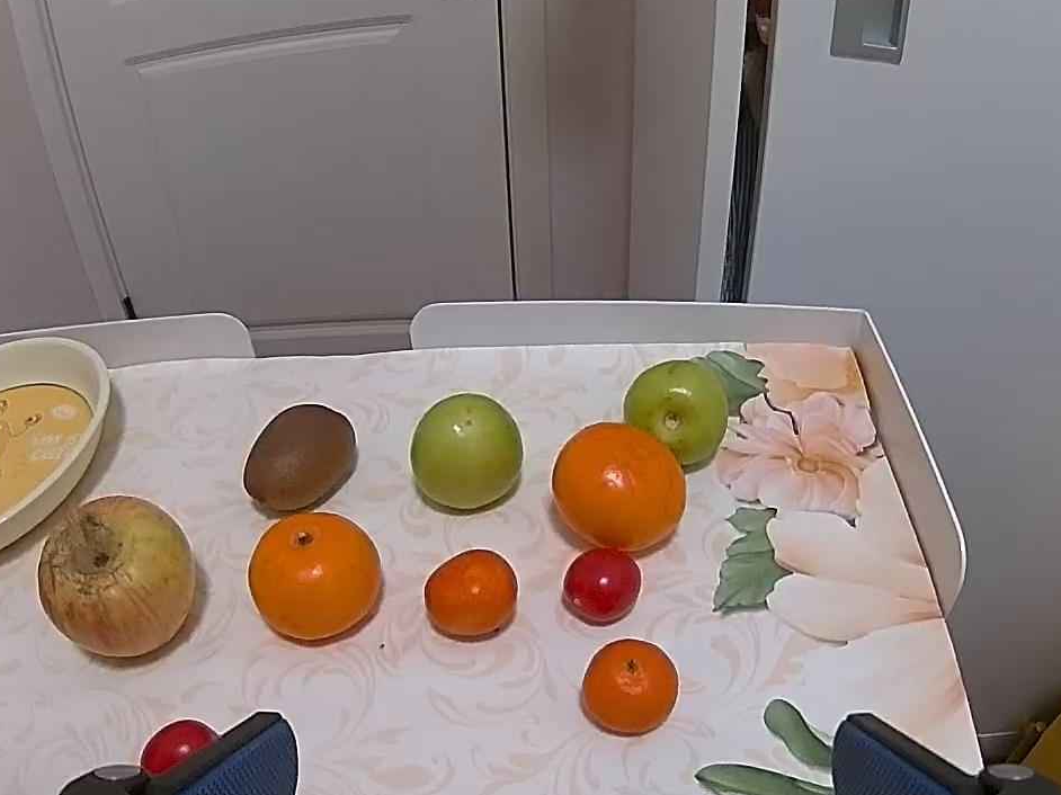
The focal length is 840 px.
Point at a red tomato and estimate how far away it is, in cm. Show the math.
Pixel: (602, 584)
Edges: (563, 586), (640, 586)
Span in the image = 640 - 563 = 77 px
Physical span: about 3.2 cm
Distance from the camera = focal length * physical span / span in the image = 840 * 3.2 / 77 = 34.9 cm
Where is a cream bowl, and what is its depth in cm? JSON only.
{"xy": [32, 360], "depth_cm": 48.3}
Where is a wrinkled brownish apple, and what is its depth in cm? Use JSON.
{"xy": [113, 574], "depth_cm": 31.5}
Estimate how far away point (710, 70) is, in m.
0.440
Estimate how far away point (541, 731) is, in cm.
32.8
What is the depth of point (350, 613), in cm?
34.5
